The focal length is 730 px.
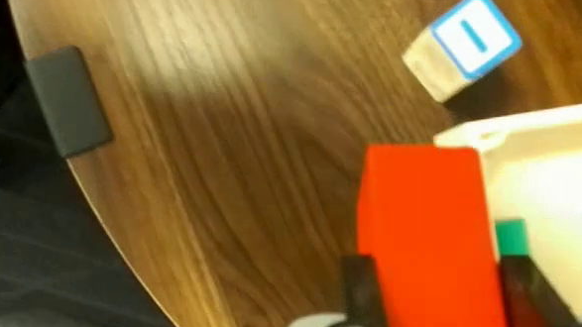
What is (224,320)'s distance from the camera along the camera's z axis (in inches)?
14.16

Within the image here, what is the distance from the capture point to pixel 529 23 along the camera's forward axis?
0.37 m

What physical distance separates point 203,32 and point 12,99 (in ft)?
3.69

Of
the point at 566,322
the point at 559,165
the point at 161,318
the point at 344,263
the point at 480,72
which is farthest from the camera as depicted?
the point at 161,318

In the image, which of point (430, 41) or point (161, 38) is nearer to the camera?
point (430, 41)

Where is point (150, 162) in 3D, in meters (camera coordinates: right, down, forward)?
(-0.070, 0.000, 0.364)

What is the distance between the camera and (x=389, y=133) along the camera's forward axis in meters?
0.37

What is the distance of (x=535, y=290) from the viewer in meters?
0.15

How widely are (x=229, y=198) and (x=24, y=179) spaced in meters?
1.12

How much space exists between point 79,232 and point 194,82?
1086 millimetres

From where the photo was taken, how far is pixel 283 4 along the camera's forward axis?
1.214ft

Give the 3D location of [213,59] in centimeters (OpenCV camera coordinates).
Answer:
(-3.8, -5.1, 36.8)

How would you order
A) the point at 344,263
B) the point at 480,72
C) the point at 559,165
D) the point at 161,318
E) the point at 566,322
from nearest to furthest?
the point at 566,322 → the point at 344,263 → the point at 480,72 → the point at 559,165 → the point at 161,318

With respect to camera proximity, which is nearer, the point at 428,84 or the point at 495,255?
the point at 495,255

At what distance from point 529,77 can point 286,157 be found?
0.13 m

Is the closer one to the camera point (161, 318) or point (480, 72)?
point (480, 72)

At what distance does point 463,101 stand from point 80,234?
1133 mm

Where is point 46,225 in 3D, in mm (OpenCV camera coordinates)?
(-463, 119, 1379)

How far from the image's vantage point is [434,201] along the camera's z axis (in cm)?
17.8

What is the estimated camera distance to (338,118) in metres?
0.37

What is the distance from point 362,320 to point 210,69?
251 millimetres

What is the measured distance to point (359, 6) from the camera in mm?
371

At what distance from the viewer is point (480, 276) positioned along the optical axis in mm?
164
